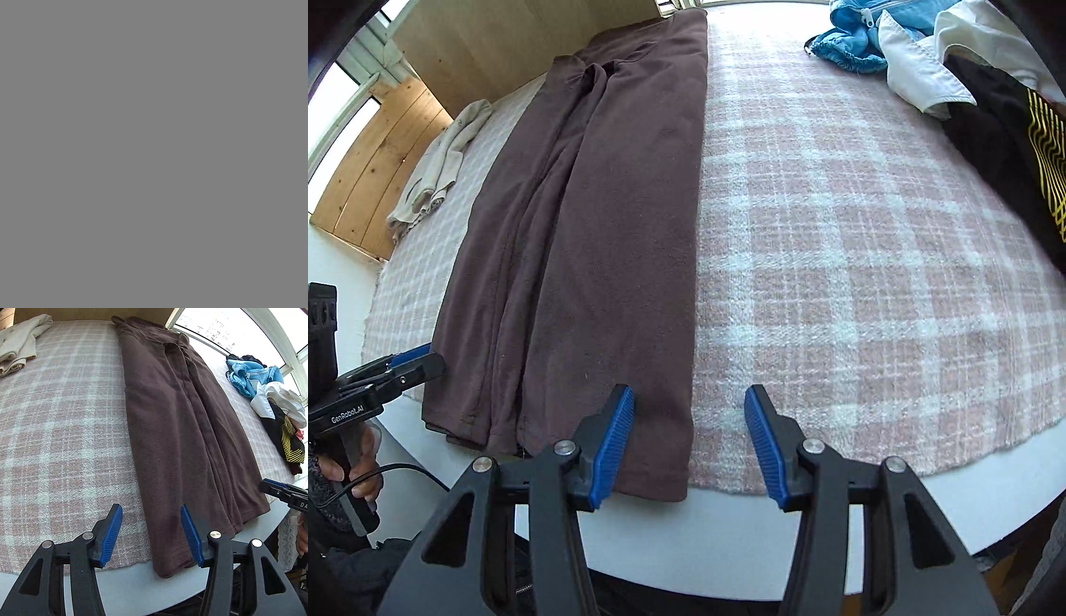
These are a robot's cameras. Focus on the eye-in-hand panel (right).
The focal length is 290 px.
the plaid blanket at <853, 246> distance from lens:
13.3 cm
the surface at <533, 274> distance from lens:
16.2 cm
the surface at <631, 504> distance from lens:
12.4 cm
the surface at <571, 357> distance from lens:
13.3 cm
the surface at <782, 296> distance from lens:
13.6 cm
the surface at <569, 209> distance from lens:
15.4 cm
